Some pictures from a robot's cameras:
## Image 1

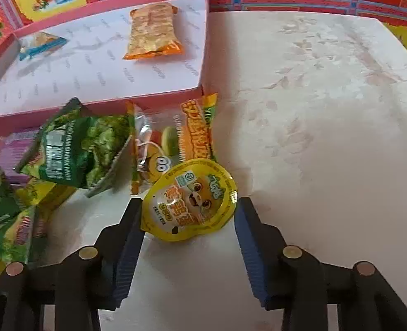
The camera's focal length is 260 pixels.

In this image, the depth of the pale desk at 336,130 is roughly 0.15 m.
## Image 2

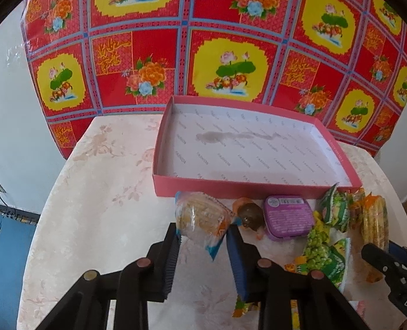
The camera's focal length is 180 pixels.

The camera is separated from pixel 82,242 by 0.13 m.
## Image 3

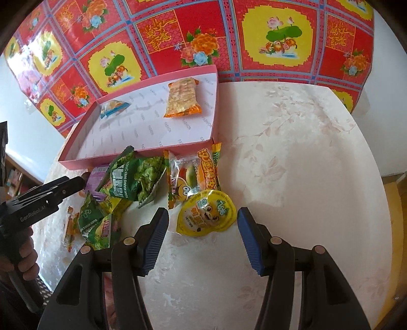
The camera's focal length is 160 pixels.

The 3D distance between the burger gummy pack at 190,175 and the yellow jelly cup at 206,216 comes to 0.04 m.
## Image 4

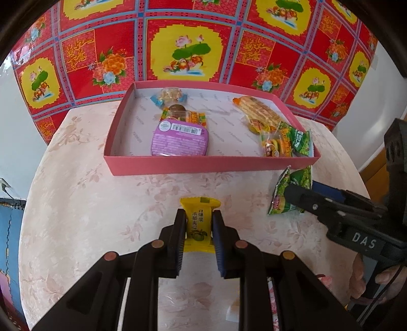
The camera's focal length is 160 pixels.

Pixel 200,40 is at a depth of 0.18 m.
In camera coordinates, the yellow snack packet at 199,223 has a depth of 0.11 m.
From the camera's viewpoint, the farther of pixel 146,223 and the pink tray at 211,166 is the pink tray at 211,166.
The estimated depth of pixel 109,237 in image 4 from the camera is 0.12 m.
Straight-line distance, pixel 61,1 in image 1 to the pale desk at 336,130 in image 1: 0.32 m.
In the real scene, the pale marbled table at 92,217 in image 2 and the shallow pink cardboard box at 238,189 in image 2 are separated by 0.15 m, point to point.
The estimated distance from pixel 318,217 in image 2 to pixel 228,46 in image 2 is 0.25 m.
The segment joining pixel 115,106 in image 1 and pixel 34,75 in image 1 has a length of 0.17 m.
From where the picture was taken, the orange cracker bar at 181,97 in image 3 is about 0.19 m away.
